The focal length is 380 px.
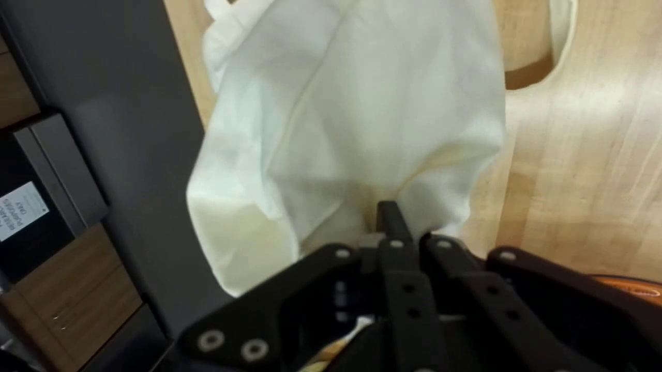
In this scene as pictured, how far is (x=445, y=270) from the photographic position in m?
0.112

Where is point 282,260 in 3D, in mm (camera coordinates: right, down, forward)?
(-23, 34, 175)

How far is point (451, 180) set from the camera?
0.516 ft

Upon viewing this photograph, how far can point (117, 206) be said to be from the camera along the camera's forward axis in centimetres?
280.6

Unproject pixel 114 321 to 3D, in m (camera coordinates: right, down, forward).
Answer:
(-1.878, 1.165, 3.275)

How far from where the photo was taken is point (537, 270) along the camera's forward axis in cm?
11.2

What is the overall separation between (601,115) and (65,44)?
8.155 ft

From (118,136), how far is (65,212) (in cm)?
70.4

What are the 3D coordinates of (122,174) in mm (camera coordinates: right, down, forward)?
(-1404, -76, 2544)

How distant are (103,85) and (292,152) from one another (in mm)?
2382

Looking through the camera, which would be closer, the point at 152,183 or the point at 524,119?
the point at 524,119

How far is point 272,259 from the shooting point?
6.91 inches

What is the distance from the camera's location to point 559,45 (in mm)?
318

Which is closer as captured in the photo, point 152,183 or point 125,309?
point 152,183

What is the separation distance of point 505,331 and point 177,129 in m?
2.211

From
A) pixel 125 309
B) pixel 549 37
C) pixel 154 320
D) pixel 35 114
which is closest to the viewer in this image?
pixel 549 37

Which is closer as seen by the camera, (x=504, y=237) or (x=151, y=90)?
(x=504, y=237)

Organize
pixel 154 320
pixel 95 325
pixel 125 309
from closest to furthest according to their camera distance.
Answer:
pixel 95 325
pixel 125 309
pixel 154 320

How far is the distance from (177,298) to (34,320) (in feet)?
3.326

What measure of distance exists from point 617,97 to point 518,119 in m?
0.076

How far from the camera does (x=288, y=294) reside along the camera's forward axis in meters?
0.098

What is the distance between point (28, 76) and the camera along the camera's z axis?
7.329 ft

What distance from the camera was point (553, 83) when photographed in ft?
1.104
